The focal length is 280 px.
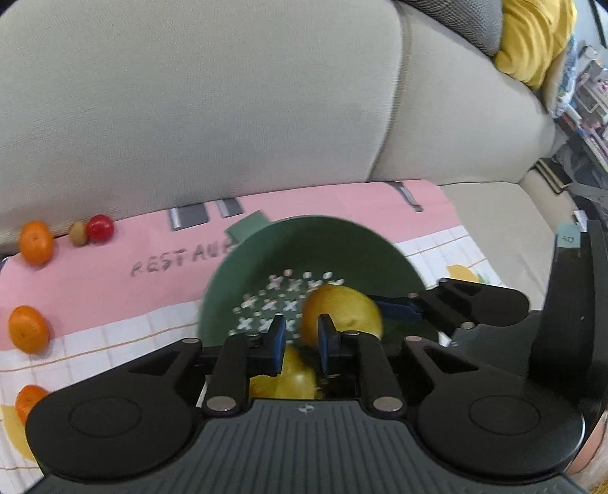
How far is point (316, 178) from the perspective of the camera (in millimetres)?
367

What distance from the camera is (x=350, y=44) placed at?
0.261 meters

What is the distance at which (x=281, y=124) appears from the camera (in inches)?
11.35

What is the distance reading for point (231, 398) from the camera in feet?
0.205

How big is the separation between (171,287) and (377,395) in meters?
0.223

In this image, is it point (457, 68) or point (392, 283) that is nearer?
point (392, 283)

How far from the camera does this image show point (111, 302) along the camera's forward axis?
21.0 centimetres

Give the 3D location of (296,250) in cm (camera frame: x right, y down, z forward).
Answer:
(-1.1, -0.3, 25.7)

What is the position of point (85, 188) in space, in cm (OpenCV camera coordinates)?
(-22.5, -6.5, 21.6)

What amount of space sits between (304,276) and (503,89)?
584mm

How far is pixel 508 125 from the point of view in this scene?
1.621 feet

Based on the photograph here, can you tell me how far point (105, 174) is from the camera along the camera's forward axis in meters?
0.221

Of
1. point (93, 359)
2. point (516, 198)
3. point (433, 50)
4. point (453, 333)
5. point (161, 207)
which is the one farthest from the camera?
point (516, 198)

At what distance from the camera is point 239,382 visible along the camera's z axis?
2.77 inches

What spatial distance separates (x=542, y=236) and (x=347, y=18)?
2.293ft

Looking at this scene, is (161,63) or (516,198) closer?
(161,63)

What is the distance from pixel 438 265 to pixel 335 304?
22.6cm

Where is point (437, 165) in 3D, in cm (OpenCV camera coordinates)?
(23.6, -15.9, 46.3)

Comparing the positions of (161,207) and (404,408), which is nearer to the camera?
(404,408)

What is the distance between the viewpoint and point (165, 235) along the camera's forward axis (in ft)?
0.866

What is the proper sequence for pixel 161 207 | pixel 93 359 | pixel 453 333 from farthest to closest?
pixel 161 207, pixel 93 359, pixel 453 333

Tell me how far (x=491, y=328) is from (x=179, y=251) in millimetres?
263

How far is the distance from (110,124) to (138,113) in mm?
30
